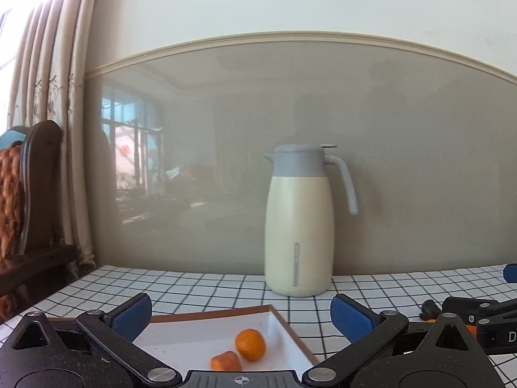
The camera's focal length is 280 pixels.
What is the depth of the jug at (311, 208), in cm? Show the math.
Actual span: about 26.5 cm
Endpoints: (311, 144), (311, 295)
Span in the image = 295 - 144 = 151 px
Distance = focal length * actual span / span in the image = 280 * 26.5 / 151 = 49.1 cm
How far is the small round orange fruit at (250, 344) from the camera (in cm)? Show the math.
Actual span: about 3.3 cm
Endpoints: (238, 351), (263, 337)
Span in the image = sqrt((263 - 238)^2 + (351 - 337)^2) = 29 px
Distance = focal length * actual span / span in the image = 280 * 3.3 / 29 = 31.9 cm
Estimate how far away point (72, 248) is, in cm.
62.9
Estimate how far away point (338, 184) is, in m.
0.567
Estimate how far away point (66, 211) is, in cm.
62.9
